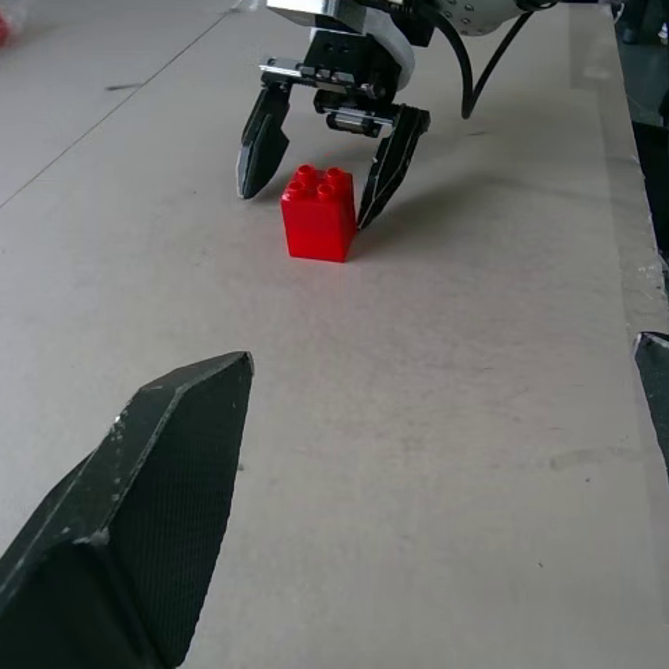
Tell me how wide the red cube is. -> About 3.9 centimeters, judging by the image.
